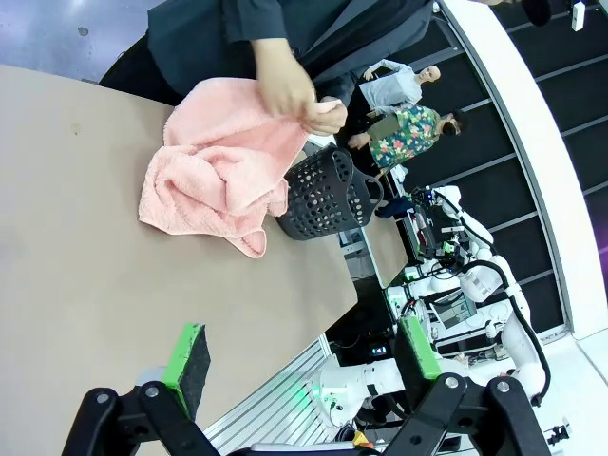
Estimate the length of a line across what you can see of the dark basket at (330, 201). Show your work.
True size ≈ 24.5 cm
Opposite edges: (291, 236), (354, 168)
Size in pixels = √((354 − 291)² + (236 − 168)²) = 93 px
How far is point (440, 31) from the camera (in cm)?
424.7
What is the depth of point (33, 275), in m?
0.32
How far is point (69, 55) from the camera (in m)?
1.35
